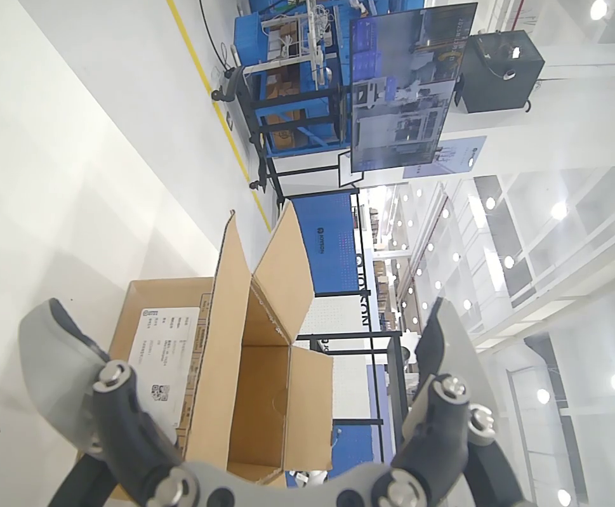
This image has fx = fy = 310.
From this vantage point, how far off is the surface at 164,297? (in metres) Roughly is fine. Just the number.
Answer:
0.35
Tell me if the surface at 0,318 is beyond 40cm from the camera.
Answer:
No.
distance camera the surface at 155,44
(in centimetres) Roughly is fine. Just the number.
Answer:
163
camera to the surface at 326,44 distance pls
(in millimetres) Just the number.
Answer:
3513
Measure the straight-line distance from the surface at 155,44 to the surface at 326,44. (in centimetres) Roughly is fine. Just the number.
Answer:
243
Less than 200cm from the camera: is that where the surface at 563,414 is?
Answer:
No.
